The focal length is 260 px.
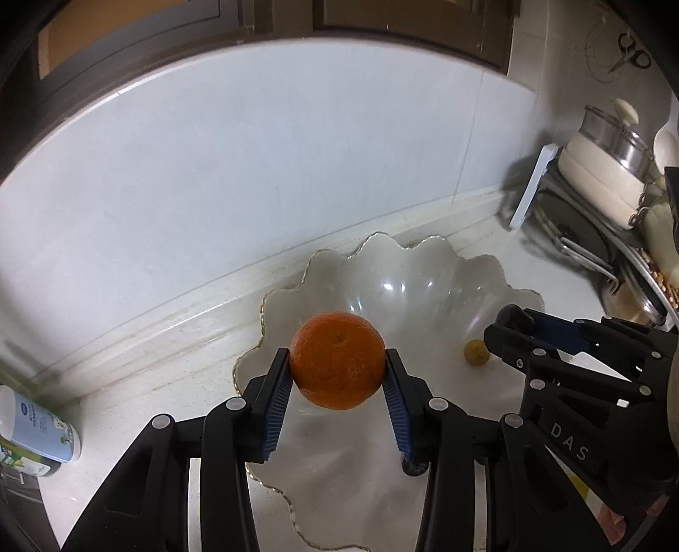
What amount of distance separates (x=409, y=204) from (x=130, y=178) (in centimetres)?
28.5

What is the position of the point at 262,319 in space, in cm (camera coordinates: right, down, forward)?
(-5.7, 2.4, 19.6)

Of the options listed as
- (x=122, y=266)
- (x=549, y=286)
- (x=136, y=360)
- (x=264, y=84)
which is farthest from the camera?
(x=549, y=286)

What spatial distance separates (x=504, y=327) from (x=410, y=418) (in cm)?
9.6

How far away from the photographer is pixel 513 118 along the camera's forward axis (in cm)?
25.9

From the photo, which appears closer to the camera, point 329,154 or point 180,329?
point 329,154

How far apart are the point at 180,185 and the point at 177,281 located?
9.2 cm

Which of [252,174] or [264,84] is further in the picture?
[252,174]

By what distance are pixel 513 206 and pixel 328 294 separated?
0.434m

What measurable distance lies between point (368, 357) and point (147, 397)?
25.8 cm

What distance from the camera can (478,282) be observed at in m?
0.240

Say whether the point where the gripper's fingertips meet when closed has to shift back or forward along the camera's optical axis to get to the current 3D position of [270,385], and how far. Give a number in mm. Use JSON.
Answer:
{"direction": "back", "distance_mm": 42}

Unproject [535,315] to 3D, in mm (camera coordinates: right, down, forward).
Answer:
(130, 18, 133)

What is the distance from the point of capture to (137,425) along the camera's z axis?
0.614 feet

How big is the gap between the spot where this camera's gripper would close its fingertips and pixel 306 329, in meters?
0.029

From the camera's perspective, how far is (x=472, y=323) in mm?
244

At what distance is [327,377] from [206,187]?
155 millimetres

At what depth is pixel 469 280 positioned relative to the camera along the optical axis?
0.245 meters

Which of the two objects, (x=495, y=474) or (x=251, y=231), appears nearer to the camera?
(x=495, y=474)

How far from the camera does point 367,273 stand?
251 mm

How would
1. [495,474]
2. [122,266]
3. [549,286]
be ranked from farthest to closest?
[549,286] > [122,266] > [495,474]

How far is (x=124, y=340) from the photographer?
20.1 centimetres

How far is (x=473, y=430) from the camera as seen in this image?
0.066 metres

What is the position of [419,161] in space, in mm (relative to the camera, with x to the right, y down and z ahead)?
(91, -138, 250)

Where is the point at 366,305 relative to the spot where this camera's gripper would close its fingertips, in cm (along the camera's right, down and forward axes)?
(3.0, -1.8, 12.4)

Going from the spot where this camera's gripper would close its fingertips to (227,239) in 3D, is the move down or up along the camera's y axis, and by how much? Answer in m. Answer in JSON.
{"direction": "up", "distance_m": 0.076}

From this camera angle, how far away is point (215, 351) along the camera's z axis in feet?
0.817
